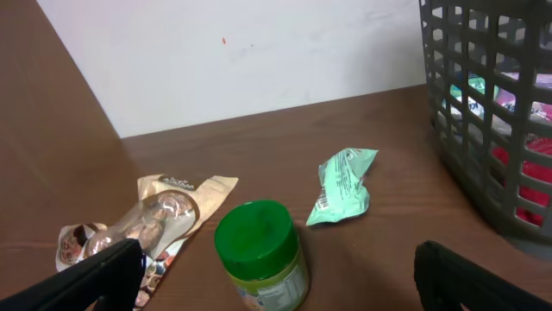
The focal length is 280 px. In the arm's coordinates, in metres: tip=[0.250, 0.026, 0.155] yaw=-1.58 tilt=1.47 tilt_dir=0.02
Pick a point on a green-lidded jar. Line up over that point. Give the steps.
Green-lidded jar: pixel (257, 245)
Going straight down, the gripper lands: below the picture
Offset right in the picture: about -0.037 m
Offset up in the picture: about 0.082 m
Picture right, in the arm's axes = (cos(yaw), sin(yaw)) = (cos(-1.58), sin(-1.58)) = (-0.009, -1.000)
Picture up, in the arm's axes = (-sin(yaw), cos(yaw)) = (1.000, -0.009)
Move = offset right * picture right + offset up * picture up = -0.037 * (-0.009, -1.000) + 0.082 * (1.000, -0.009) = (0.082, 0.036) m
New position = tip + move = (0.250, 0.026) + (0.082, 0.036) = (0.332, 0.062) m
Length of the move = sqrt(0.082^2 + 0.036^2) = 0.090 m
Lined up to begin with (within 0.02 m)? 0.090 >= 0.02, so no
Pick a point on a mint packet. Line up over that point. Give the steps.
Mint packet: pixel (343, 198)
Going straight down, the gripper lands: below the picture
Offset right in the picture: about 0.041 m
Offset up in the picture: about 0.162 m
Picture right, in the arm's axes = (cos(yaw), sin(yaw)) = (cos(-1.58), sin(-1.58)) = (-0.009, -1.000)
Picture up, in the arm's axes = (-sin(yaw), cos(yaw)) = (1.000, -0.009)
Move = offset right * picture right + offset up * picture up = 0.041 * (-0.009, -1.000) + 0.162 * (1.000, -0.009) = (0.162, -0.042) m
New position = tip + move = (0.250, 0.026) + (0.162, -0.042) = (0.412, -0.016) m
Length of the move = sqrt(0.162^2 + (-0.042)^2) = 0.167 m
Lined up to begin with (within 0.02 m)? 0.167 >= 0.02, so no
